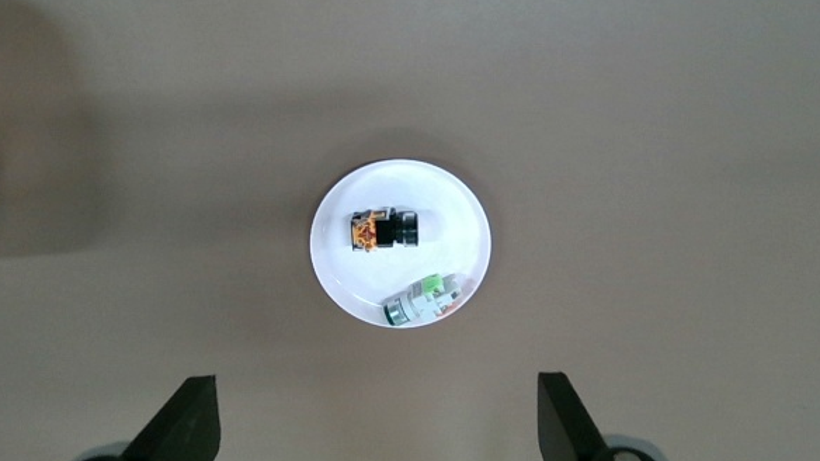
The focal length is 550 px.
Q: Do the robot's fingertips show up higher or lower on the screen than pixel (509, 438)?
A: The robot's fingertips are higher in the photo.
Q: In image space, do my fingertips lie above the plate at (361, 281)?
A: No.
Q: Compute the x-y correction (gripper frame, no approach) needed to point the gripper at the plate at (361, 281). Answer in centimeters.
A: It's 4.0 cm to the left and 9.0 cm down in the gripper's frame.
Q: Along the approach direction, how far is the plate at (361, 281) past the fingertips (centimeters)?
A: Roughly 41.0 cm ahead of the tips.
